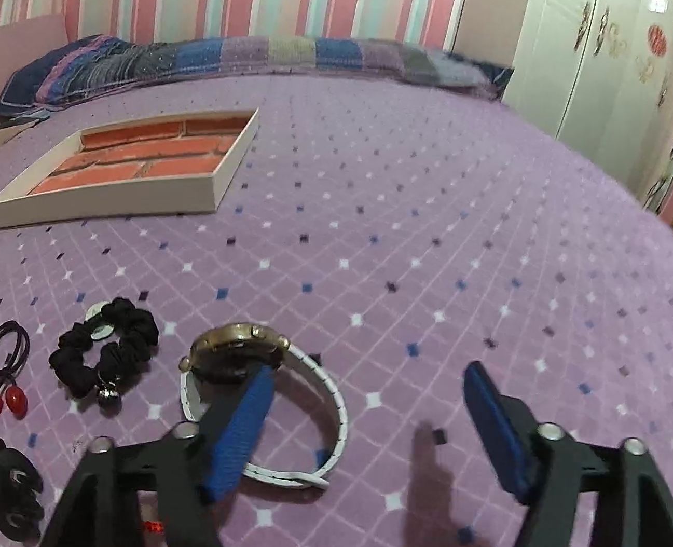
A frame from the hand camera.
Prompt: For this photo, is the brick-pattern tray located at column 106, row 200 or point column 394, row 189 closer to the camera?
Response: The brick-pattern tray located at column 106, row 200

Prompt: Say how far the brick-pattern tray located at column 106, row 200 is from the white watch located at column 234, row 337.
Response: Roughly 22.0 cm

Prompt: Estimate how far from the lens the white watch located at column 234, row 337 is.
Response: Roughly 12.4 cm

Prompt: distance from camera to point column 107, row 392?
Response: Roughly 11.5 cm

